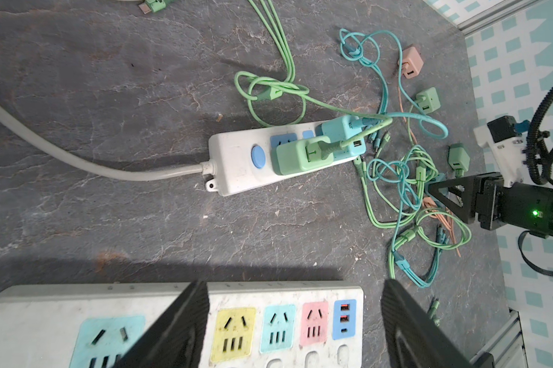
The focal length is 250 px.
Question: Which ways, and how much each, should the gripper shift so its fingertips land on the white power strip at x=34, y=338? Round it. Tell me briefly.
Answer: You'd move 0.14 metres left, 0.06 metres down and 0.02 metres forward.

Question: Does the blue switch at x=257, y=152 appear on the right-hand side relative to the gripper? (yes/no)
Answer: no

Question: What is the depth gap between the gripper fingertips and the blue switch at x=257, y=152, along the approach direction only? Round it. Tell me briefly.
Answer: Approx. 0.15 metres.

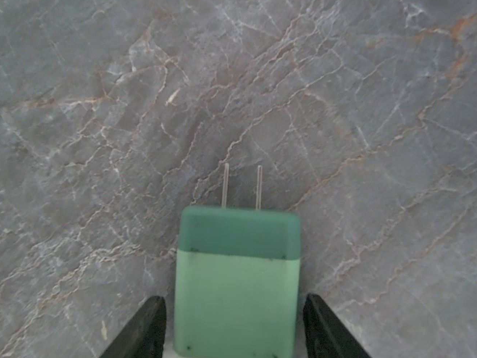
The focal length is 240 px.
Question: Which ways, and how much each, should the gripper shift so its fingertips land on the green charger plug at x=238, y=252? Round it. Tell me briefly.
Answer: You'd move 0.00 metres right, 0.03 metres up and 0.00 metres back.

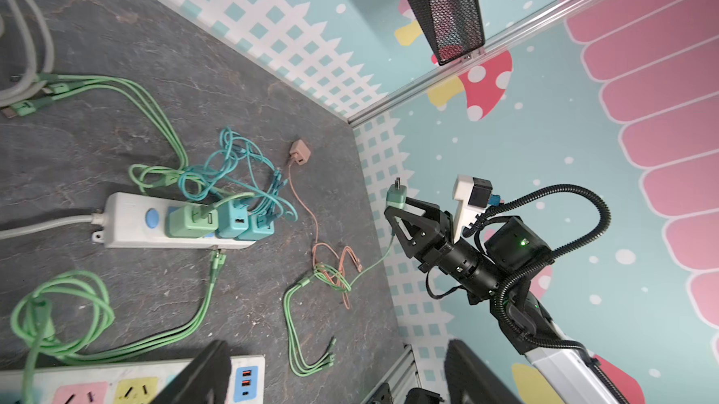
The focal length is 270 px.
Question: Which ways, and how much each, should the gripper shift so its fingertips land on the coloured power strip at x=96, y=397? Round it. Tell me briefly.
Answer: You'd move 0.20 metres left, 0.16 metres down and 0.08 metres forward.

